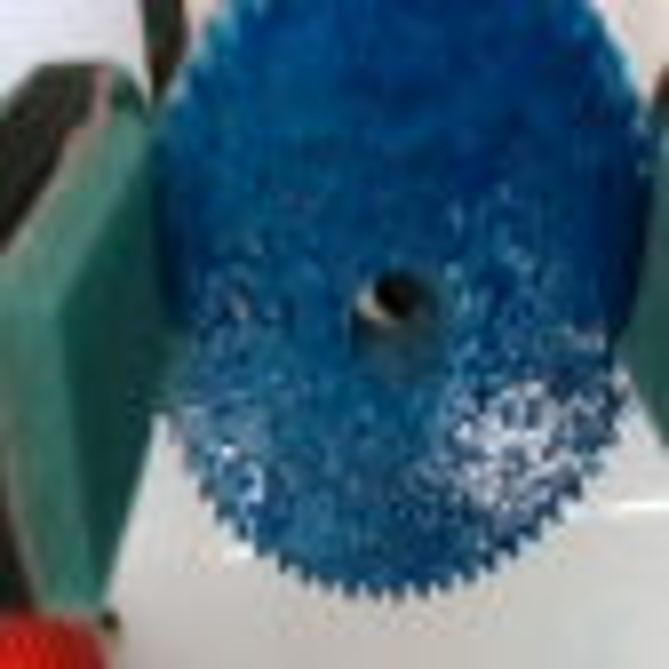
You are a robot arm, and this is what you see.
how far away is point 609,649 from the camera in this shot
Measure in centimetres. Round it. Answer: 32
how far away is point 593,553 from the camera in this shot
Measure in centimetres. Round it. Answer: 33
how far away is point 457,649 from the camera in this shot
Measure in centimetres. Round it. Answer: 33
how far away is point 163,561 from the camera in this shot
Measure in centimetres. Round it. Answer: 34
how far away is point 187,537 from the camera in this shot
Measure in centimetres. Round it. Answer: 34
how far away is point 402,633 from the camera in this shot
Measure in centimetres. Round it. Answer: 33
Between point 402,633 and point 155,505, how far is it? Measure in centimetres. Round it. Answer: 17
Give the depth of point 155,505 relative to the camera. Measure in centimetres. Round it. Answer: 34
